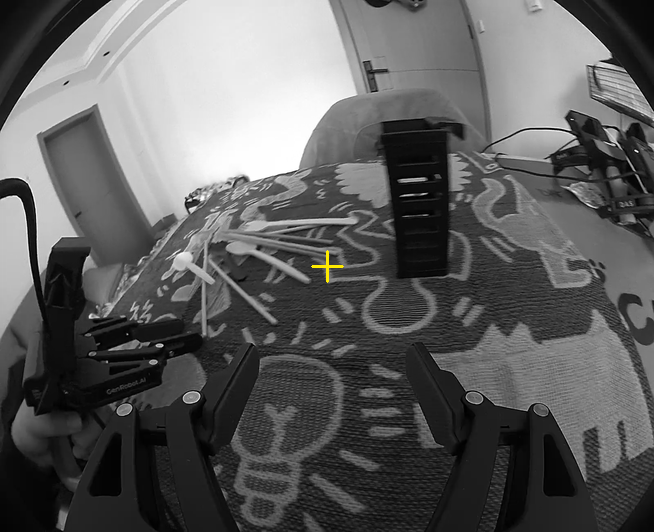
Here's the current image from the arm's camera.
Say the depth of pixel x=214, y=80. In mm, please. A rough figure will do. 1296 mm
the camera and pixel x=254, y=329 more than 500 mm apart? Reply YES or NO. NO
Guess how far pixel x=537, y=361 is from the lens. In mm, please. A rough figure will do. 117 mm
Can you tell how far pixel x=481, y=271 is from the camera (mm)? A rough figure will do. 192 mm
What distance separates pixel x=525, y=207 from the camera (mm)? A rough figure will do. 239 mm
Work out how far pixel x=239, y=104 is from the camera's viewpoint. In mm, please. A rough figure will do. 1441 mm
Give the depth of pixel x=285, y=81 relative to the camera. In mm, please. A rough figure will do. 1298 mm
